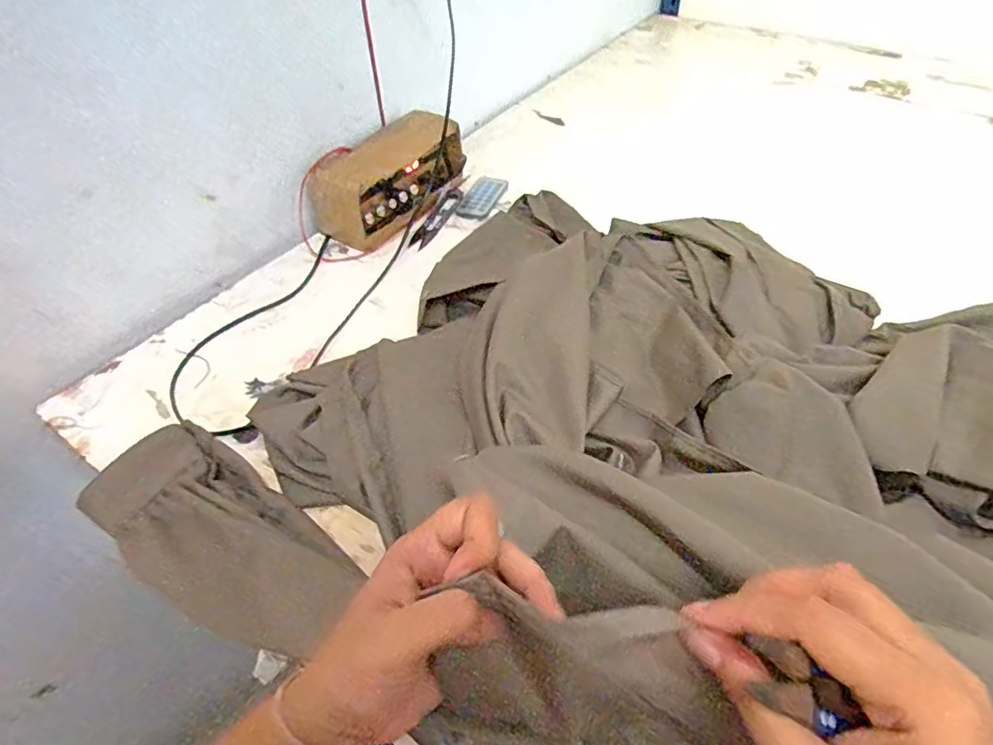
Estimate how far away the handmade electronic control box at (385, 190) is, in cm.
65.7
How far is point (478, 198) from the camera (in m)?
0.683
